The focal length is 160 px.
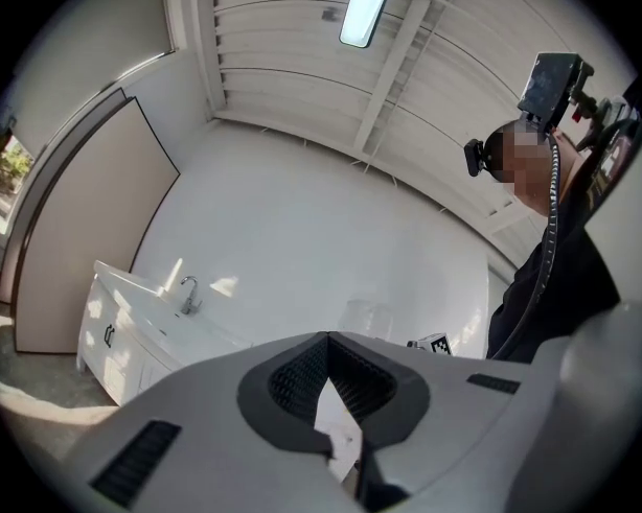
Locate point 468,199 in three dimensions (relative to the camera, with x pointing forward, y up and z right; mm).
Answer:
(1455, 719, 1829)

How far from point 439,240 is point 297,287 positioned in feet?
5.172

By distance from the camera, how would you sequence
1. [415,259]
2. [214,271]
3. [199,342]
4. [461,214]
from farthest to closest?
[461,214], [415,259], [214,271], [199,342]

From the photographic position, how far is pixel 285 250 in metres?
1.208

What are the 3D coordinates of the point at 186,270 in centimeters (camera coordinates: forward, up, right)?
(103.1, -10.6, -105.4)

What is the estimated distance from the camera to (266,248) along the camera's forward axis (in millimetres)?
1189

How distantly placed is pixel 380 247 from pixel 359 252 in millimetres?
214

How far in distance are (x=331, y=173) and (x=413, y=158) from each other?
36.66 inches

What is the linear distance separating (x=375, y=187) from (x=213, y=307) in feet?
6.106

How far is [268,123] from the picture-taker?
1476mm

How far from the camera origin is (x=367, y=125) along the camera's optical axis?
1.169 m

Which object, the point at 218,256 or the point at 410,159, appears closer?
the point at 218,256

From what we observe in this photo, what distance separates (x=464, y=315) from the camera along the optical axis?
1244 mm

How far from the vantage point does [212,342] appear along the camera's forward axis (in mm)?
780

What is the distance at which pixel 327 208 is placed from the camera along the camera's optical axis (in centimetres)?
139.2

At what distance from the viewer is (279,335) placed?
3.285 ft

